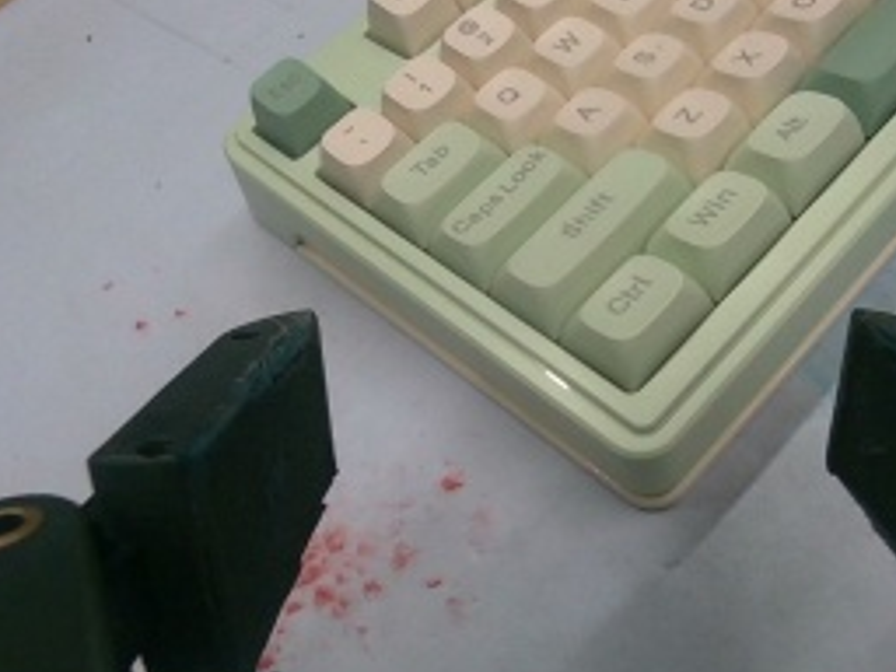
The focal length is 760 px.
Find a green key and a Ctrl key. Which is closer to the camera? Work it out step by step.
Green key: at (299, 103), depth ≈ 17.3 cm
Ctrl key: at (649, 306), depth ≈ 13.1 cm
Compare the depths: 13.1 < 17.3
Closer to the camera: Ctrl key
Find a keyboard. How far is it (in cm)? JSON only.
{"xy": [610, 176], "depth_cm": 14.6}
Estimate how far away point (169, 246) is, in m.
0.22
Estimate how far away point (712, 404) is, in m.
0.13
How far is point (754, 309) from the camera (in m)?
0.13
